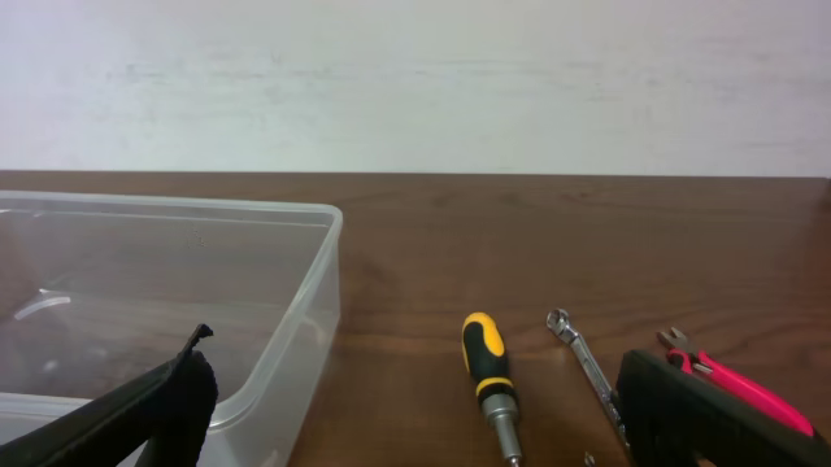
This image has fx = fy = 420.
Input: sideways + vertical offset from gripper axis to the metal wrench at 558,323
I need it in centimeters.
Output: 11.7 cm to the right / 13.7 cm down
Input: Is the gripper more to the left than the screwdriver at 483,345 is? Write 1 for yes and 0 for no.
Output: 1
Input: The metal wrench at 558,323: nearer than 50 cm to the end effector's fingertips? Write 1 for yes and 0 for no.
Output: 1
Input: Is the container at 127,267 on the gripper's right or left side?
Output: Left
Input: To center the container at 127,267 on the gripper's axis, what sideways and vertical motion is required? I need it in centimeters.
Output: 22.9 cm to the left / 9.4 cm down
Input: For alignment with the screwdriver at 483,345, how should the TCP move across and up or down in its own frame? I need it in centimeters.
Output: 4.8 cm to the right / 12.0 cm down
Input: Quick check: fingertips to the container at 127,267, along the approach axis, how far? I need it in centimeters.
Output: 21.9 cm
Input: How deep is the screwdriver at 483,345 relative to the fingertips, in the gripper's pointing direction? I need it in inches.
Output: 6.3 in
